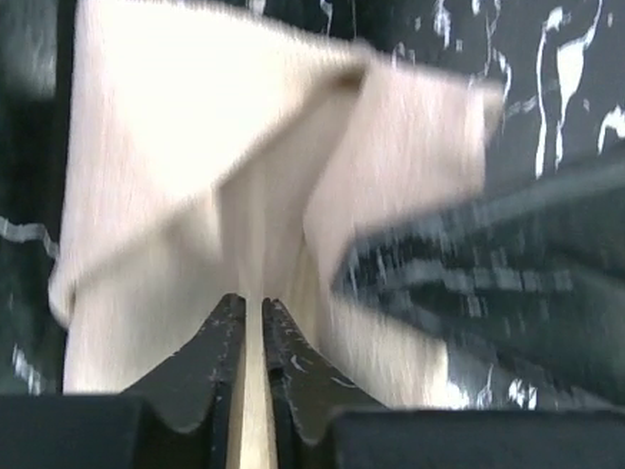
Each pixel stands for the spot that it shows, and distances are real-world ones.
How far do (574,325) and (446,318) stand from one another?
0.020 metres

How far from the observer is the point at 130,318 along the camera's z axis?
133 mm

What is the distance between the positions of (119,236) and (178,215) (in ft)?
0.049

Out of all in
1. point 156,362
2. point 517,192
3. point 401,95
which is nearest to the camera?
point 517,192

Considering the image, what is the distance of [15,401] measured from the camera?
0.032 m

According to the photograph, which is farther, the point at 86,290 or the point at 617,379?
the point at 86,290

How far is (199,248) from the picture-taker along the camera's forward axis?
0.138 metres

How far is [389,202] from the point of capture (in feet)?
0.381

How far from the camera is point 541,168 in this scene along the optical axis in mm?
211

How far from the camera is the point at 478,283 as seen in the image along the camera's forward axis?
0.319 ft

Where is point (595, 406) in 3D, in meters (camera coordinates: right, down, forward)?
(0.046, 0.028, 0.095)

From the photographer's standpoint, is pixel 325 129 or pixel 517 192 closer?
pixel 517 192

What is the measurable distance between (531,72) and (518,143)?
0.024 metres

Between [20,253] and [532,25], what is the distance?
168 millimetres

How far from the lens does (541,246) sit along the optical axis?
0.094 m

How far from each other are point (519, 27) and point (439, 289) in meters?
0.122

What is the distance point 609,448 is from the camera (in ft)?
0.111

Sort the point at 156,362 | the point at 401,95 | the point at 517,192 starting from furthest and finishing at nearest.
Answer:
the point at 156,362, the point at 401,95, the point at 517,192

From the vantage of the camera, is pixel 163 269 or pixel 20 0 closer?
pixel 20 0

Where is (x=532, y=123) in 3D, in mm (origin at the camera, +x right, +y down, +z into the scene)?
(76, -39, 201)

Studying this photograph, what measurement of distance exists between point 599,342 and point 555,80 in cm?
13.3

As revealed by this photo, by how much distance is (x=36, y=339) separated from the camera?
5.27 inches

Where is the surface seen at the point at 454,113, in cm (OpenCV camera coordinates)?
(2.8, -2.4, 11.3)
